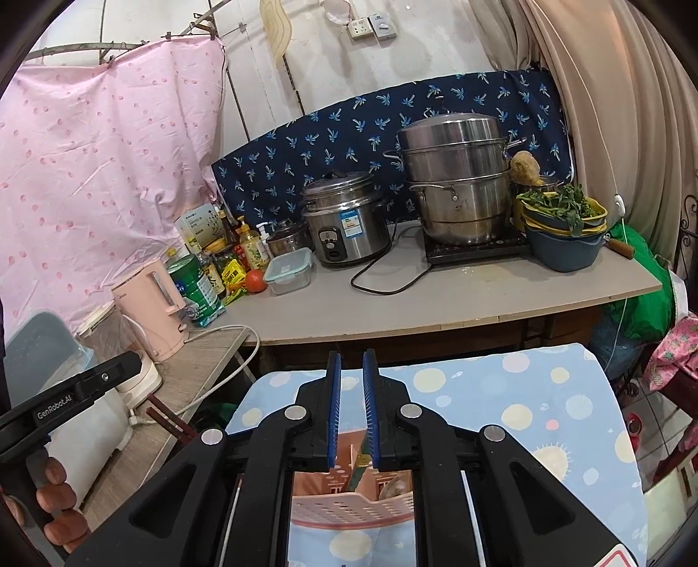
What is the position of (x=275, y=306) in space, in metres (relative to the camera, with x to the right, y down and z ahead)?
(-0.211, 0.037, 0.743)

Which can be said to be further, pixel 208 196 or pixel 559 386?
pixel 208 196

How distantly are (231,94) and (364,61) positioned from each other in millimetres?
616

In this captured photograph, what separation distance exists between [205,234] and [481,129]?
104.7 cm

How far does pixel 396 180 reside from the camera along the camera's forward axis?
0.930m

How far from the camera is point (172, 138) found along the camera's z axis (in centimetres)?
74.3

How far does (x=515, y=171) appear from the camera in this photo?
0.606m

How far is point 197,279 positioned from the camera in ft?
2.348

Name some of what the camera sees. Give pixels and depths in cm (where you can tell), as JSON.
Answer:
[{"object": "holder", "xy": [349, 506], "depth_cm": 18.9}, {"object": "green-patterned utensil handle", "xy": [360, 458]}]

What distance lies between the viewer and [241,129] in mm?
996

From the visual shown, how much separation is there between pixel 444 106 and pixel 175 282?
1.041 m

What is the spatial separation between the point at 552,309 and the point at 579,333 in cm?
29.8

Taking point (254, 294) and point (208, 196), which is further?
point (208, 196)

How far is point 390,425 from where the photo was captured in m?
0.073

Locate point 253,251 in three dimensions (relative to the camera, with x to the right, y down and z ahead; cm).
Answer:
(-36.6, -15.7, 96.3)

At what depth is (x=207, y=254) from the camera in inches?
36.35

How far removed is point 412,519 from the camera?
22.9 centimetres

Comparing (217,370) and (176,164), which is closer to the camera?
(217,370)
